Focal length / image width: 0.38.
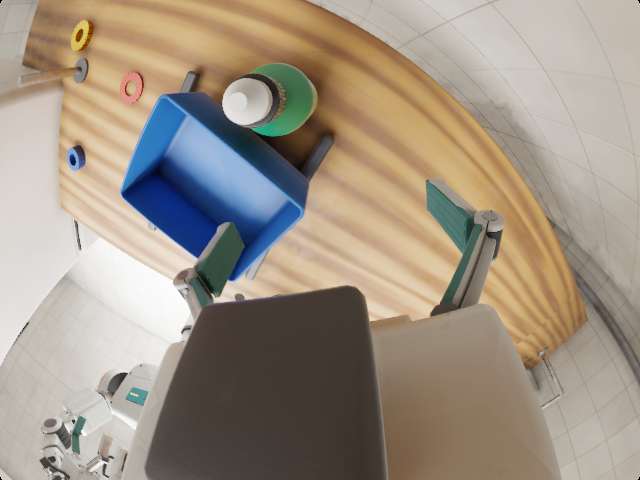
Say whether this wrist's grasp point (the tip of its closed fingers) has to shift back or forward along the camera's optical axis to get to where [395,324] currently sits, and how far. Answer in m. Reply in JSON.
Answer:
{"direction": "back", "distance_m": 0.118}

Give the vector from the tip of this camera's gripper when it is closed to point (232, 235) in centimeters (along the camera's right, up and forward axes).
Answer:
(-7.2, -1.6, 0.0)

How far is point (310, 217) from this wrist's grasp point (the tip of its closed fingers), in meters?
0.217

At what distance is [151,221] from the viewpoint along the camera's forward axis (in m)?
0.250

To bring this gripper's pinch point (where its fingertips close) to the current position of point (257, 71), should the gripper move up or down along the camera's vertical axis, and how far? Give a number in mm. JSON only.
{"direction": "up", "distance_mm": 113}

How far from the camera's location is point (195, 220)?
313 mm

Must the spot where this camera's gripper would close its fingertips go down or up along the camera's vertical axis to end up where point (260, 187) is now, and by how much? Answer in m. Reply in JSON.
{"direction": "up", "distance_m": 0.053}

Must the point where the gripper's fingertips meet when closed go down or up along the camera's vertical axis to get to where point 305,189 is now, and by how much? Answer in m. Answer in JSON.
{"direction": "up", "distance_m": 0.040}

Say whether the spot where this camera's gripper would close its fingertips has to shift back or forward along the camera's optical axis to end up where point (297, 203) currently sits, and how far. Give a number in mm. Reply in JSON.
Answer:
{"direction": "forward", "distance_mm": 65}

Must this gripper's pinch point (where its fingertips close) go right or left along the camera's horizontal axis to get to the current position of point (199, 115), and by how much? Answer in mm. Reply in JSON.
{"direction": "left", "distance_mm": 125}

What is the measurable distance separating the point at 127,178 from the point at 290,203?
0.722 feet

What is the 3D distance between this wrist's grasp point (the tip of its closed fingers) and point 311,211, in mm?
212

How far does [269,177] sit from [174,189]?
0.193m

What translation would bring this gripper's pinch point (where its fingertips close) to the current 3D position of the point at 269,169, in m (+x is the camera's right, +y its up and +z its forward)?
(-0.058, 0.053, 0.064)

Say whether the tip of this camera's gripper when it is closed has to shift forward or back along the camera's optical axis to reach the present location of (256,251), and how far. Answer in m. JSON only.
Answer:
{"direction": "forward", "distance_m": 0.124}

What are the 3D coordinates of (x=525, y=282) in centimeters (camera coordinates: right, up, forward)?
(55.5, -11.5, 47.4)

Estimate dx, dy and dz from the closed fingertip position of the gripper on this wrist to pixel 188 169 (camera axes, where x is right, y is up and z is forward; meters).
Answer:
(-0.196, 0.082, 0.128)

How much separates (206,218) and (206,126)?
0.172 metres

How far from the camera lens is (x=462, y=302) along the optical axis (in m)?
0.074

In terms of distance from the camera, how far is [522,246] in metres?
0.410
